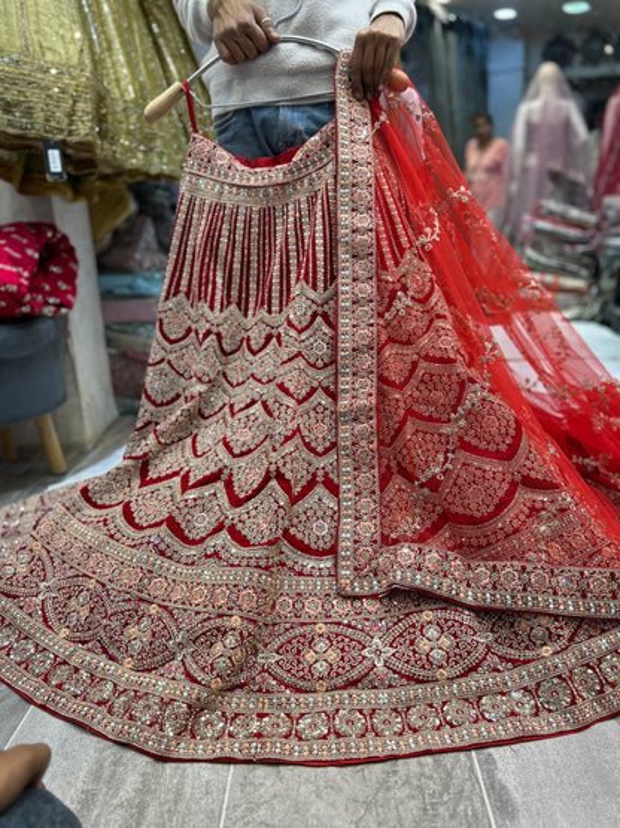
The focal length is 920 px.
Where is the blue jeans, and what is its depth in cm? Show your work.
Location: (270, 127)
Edges: (216, 138), (333, 117)
Apparent span = sqrt((333 - 216)^2 + (138 - 117)^2) = 119 px
Actual span: about 30.9 cm
Distance from the camera = focal length * actual span / apparent span = 920 * 30.9 / 119 = 238.9 cm
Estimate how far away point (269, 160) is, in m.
2.440
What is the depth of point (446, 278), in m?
2.377
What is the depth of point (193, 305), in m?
2.535
